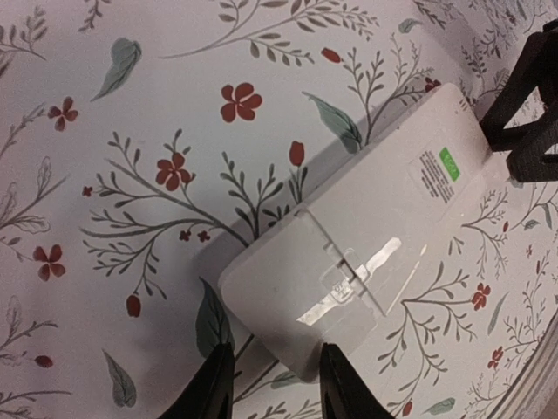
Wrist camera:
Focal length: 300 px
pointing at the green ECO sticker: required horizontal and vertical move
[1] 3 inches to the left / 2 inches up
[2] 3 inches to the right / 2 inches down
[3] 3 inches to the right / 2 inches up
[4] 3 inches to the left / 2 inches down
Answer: 3
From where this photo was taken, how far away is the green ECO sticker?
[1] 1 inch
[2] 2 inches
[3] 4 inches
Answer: 3
